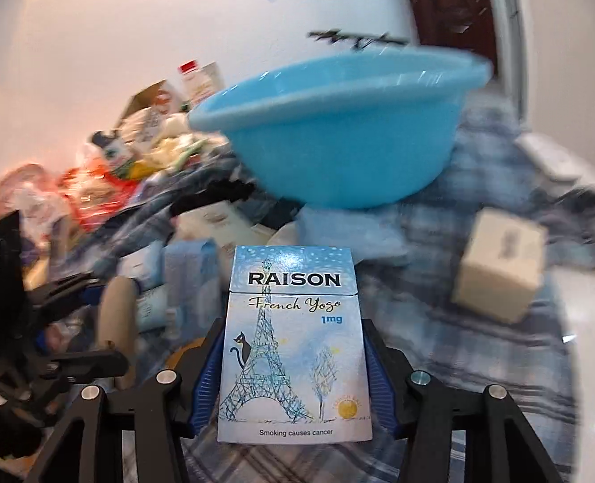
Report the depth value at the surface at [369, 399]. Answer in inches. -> Approx. 3.4 in
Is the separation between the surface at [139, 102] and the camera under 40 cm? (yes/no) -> No
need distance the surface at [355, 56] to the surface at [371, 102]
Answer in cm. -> Approx. 25.5 cm
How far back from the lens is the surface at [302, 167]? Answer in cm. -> Approx. 20.4 cm
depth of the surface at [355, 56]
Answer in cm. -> Approx. 31.7 cm
